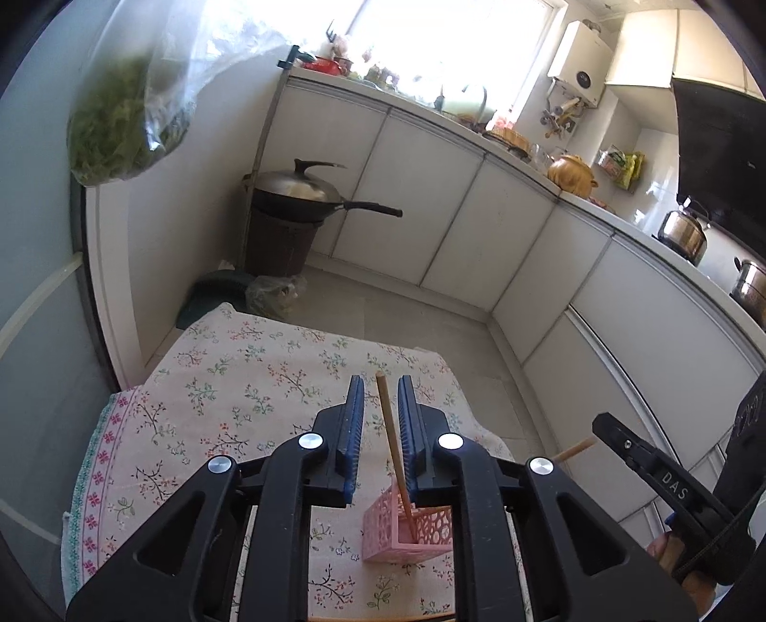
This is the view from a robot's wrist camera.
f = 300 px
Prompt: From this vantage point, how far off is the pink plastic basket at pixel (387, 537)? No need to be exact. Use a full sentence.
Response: The depth of the pink plastic basket at pixel (387, 537) is 21 centimeters.

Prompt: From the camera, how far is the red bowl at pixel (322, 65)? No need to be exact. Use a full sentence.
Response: The z-distance from the camera to the red bowl at pixel (322, 65) is 80 centimeters.

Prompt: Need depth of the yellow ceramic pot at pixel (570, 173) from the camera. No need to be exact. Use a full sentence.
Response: From the lens, the yellow ceramic pot at pixel (570, 173) is about 95 centimeters away.

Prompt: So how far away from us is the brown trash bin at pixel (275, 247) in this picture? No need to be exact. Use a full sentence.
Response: The depth of the brown trash bin at pixel (275, 247) is 86 centimeters.

